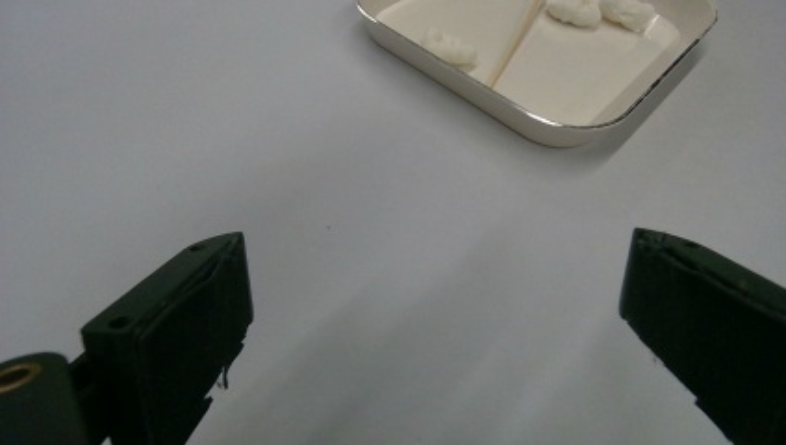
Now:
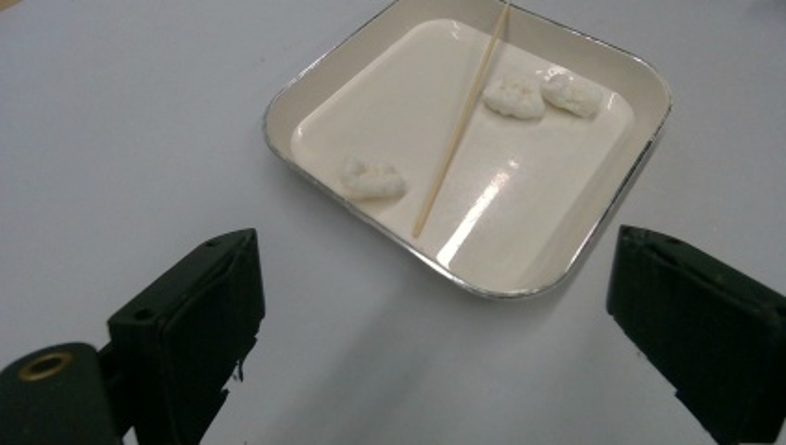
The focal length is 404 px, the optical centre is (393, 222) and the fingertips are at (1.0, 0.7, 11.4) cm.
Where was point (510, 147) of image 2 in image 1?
[568, 46]
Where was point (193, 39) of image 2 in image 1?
out of view
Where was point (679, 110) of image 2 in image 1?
[725, 23]
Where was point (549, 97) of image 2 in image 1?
[606, 9]
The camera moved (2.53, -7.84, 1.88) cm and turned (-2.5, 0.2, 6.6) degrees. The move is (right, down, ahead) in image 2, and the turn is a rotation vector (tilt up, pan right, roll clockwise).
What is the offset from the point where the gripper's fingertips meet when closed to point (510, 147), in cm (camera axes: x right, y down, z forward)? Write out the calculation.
In image 1: (568, 46)
Lens distortion: small
With the camera's turn undone = (568, 46) rotated by (2.5, -0.2, -6.6) degrees = (547, 5)
Parallax in y = 5 - 147 = -142 px
Pixels from centre = 5 - 222 = -217 px
Depth = (focal length · move down - pixels from centre · move ahead) / parallax = (404 · (-7.84) - (-217) · 1.88) / (-142) = (-3167.36 - (-407.96)) / (-142) = -2759.4 / (-142) = 19.4 cm
Right of the camera = (x - centre x) · depth / focal length = (510 - 393) · 19.4 / 404 = 5.6 cm
Down from the camera = (y - centre y) · depth / focal length = (147 - 222) · 19.4 / 404 = -3.6 cm
Offset = (right, down, depth) - fingertips = (5.6, -3.6, 19.4) - (1.0, 0.7, 11.4) = (4.6, -4.3, 8.0) cm
Between the fingers? no
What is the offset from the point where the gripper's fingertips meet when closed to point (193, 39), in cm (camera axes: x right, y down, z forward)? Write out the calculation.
In image 1: out of view, so can't triangulate
Estimated depth ≈ 24.2 cm
Right of the camera ≈ -12.1 cm
Down from the camera ≈ -11.1 cm
Offset = (right, down, depth) - fingertips = (-12.1, -11.1, 24.2) - (1.0, 0.7, 11.4) = (-13.1, -11.8, 12.8) cm
Between the fingers? no
